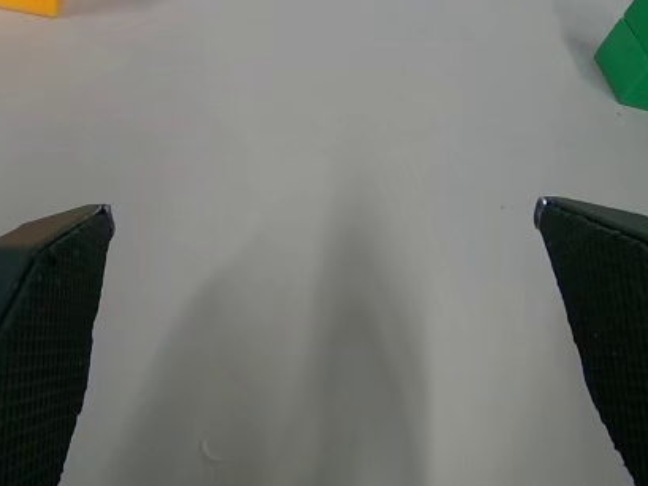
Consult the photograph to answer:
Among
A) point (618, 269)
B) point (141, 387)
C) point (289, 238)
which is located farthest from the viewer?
point (289, 238)

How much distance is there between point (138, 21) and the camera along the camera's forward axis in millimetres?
192

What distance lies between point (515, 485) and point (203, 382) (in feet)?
0.211

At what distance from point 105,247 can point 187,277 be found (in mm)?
44

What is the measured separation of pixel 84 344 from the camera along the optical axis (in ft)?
0.280

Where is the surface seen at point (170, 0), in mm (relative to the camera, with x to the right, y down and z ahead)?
(-52, -83, 203)

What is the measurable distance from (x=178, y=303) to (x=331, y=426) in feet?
0.132

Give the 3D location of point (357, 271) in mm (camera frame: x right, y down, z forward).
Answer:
(8, 7, 153)

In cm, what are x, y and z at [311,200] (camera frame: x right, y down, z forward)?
(-0.3, -1.1, 16.3)

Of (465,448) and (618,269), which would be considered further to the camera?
(465,448)

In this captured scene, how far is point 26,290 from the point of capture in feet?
0.217

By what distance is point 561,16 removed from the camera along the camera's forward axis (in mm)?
276

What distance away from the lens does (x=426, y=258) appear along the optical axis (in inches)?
6.39

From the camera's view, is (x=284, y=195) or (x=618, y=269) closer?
(x=618, y=269)

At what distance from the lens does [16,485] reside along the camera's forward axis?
64 millimetres

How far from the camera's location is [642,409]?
7.8 cm

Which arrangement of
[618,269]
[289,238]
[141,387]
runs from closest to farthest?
[618,269] < [141,387] < [289,238]

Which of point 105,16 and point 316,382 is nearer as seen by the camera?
point 316,382

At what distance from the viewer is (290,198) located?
0.161 m

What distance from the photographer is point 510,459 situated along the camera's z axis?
0.133 metres

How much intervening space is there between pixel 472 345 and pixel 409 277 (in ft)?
0.070

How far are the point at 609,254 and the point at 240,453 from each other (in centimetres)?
7.3

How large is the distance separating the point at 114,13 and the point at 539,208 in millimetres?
152
